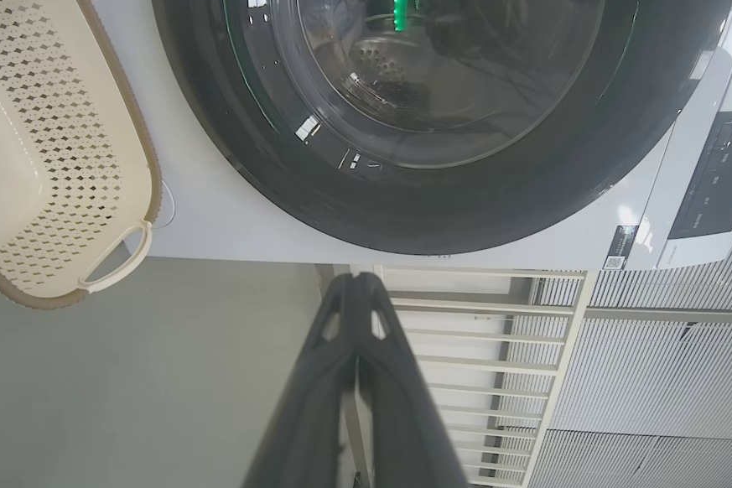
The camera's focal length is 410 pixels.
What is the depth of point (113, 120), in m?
0.427
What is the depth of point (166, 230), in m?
0.525
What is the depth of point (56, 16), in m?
0.357
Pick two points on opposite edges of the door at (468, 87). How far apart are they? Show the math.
Real span ≈ 42.0 cm
Endpoints: (181, 87), (693, 87)
Span in the image = 693 - 181 = 512 px
